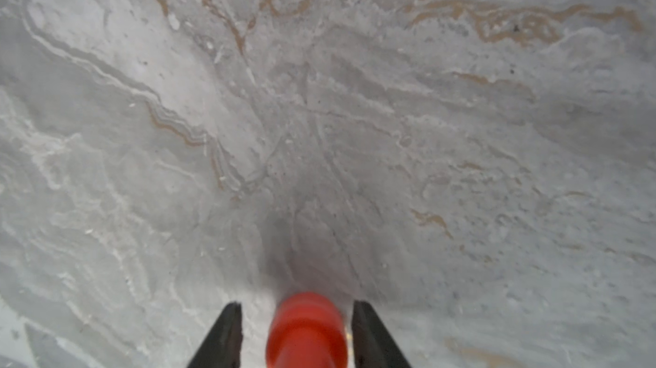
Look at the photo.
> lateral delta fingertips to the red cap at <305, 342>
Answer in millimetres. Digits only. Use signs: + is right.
1
